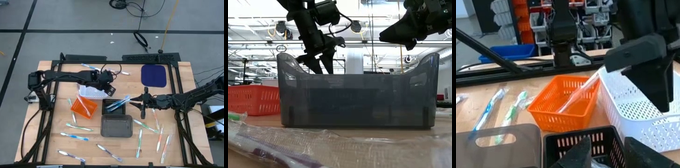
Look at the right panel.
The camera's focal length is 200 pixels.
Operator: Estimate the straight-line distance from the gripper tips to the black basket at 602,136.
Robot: Around 22.4 cm, I'd say.
